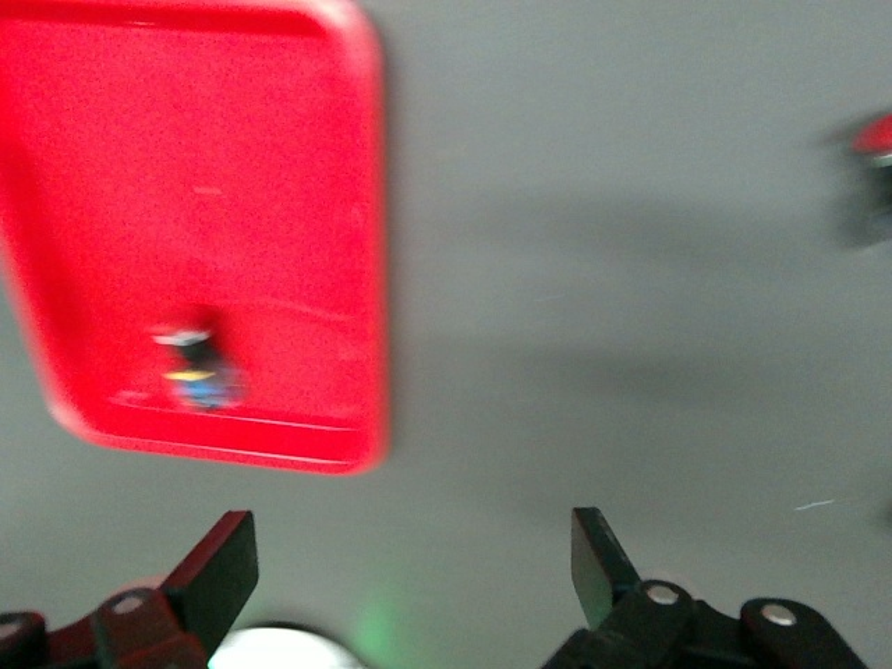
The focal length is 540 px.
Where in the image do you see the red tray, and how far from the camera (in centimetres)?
(183, 167), 36.1 cm
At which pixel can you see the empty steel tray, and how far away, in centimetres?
I can't spot any empty steel tray.
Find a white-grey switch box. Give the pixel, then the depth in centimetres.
The camera can't see the white-grey switch box from here.
